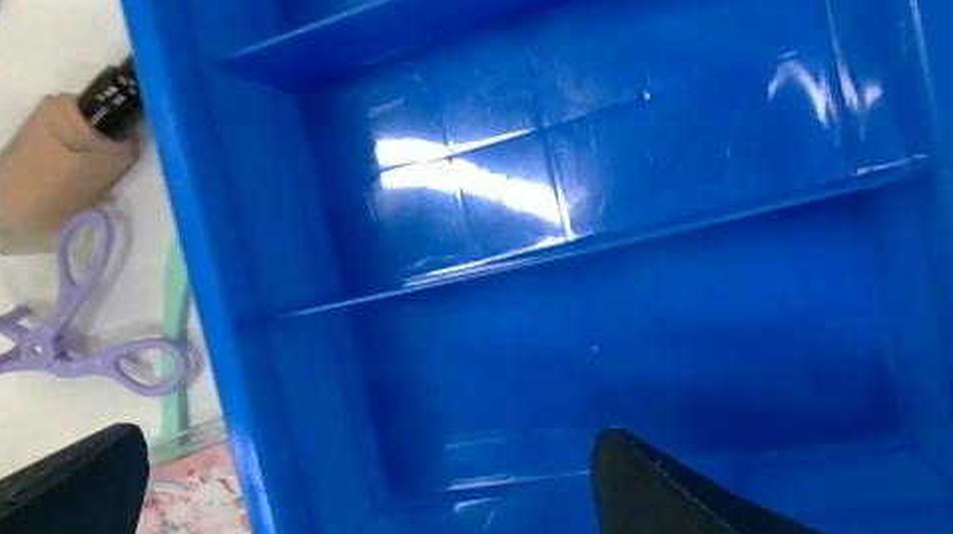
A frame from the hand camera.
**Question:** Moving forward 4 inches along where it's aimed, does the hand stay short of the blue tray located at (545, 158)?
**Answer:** Yes.

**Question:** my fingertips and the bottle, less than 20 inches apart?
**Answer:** Yes.

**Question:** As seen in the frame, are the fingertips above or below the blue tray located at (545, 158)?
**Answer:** Below.

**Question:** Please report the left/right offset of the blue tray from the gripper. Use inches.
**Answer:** 2.2 inches right.

